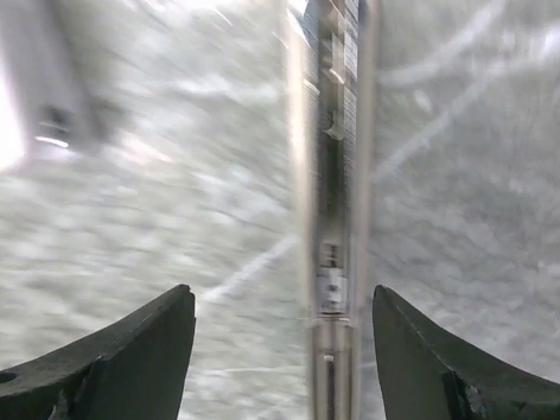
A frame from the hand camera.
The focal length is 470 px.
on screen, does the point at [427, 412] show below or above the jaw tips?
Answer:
Below
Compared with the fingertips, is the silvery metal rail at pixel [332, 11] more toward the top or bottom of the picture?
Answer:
Top
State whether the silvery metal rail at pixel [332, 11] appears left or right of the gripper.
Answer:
Right
